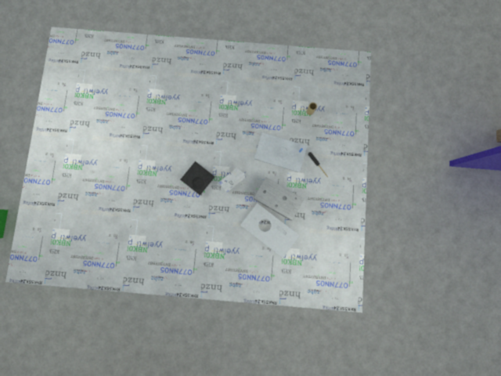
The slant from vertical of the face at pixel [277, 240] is 90°.
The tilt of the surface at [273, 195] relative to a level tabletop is 0°.
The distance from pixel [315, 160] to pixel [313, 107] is 8 in.
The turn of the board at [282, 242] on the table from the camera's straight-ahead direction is 54°.
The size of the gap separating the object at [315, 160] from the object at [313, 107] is 6 in.
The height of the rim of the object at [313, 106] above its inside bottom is 2 in.
